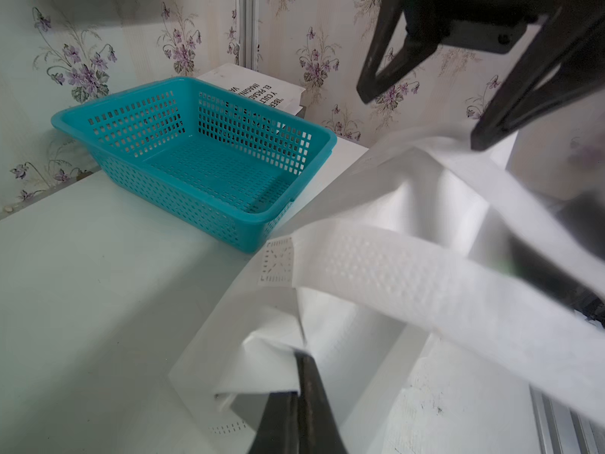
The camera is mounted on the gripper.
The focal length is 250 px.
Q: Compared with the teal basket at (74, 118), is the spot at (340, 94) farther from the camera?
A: yes
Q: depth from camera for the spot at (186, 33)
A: 556 mm
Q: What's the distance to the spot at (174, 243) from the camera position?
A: 361 mm
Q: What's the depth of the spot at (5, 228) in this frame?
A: 333 mm
